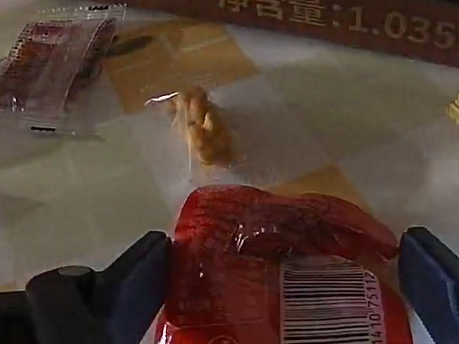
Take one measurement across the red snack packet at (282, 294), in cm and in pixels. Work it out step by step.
Real size ~ 4.9 cm
Opposite edges: (166, 301), (395, 288)
Size in the image = sqrt((395 - 166)**2 + (301 - 288)**2) = 229 px
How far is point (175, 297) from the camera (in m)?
0.12
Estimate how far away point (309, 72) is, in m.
0.23
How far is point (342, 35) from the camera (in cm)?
23.1
